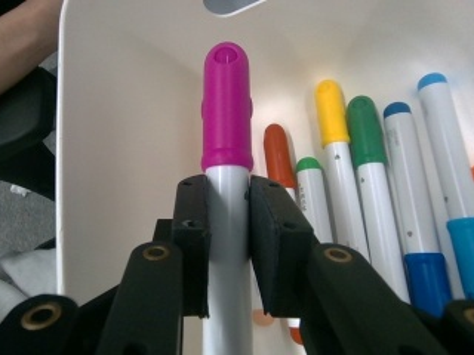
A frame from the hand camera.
Operator: will need to grip the magenta cap, how wide is it
Robot: around 1.7 cm
Operator: Work out how far the magenta cap is from the camera's viewpoint.
Robot: around 10.4 cm
